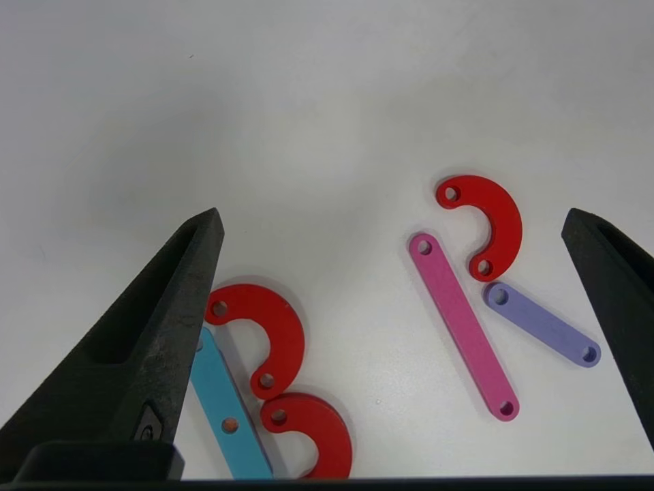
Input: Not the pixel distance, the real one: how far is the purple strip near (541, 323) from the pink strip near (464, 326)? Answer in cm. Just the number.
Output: 5.1
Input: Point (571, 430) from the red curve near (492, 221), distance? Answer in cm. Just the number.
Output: 14.7
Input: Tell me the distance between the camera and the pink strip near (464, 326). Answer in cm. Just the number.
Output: 26.8
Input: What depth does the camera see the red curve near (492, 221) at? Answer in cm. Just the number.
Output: 27.0
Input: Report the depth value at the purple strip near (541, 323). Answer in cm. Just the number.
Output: 27.0
